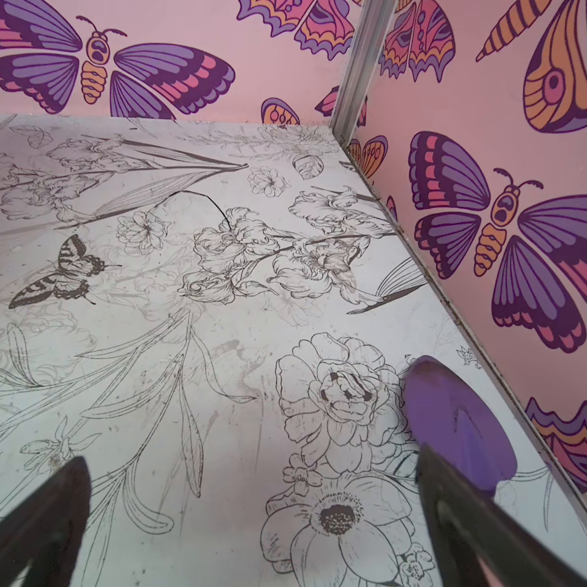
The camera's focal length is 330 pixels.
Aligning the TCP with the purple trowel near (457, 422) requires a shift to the right.
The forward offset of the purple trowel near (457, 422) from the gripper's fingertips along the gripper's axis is 0.104 metres.
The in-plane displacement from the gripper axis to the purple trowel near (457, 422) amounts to 0.146 metres to the right and 0.097 metres down.
